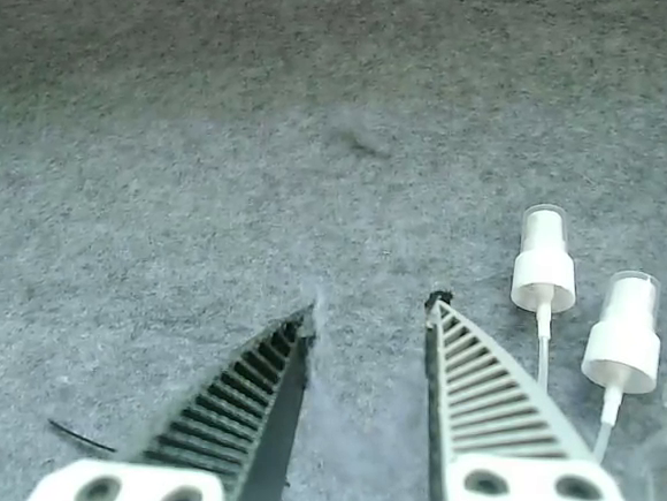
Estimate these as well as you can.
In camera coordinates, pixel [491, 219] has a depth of 23.5 centimeters.
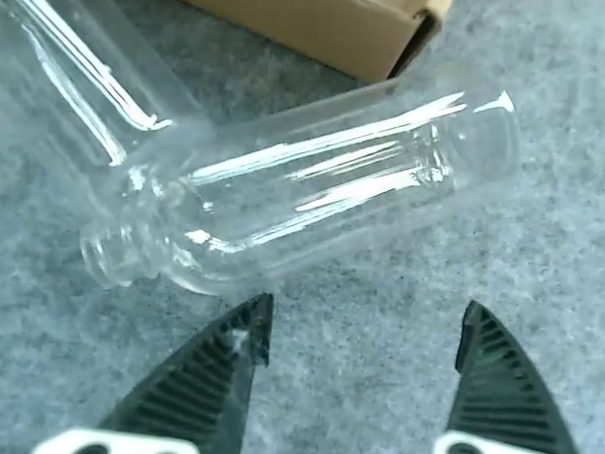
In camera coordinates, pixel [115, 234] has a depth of 13.2 centimeters.
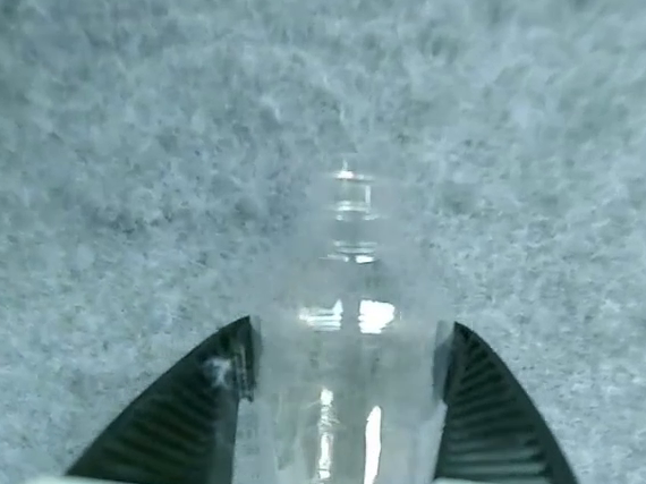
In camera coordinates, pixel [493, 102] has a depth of 10.7 centimeters.
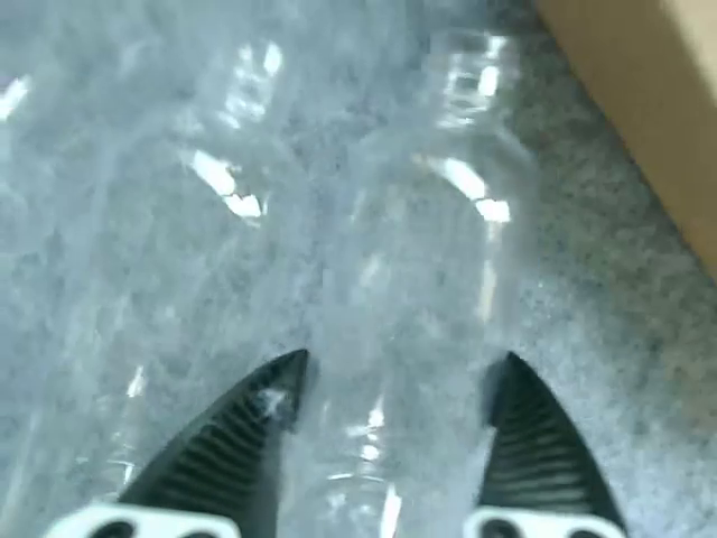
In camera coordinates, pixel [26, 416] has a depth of 13.1 centimeters.
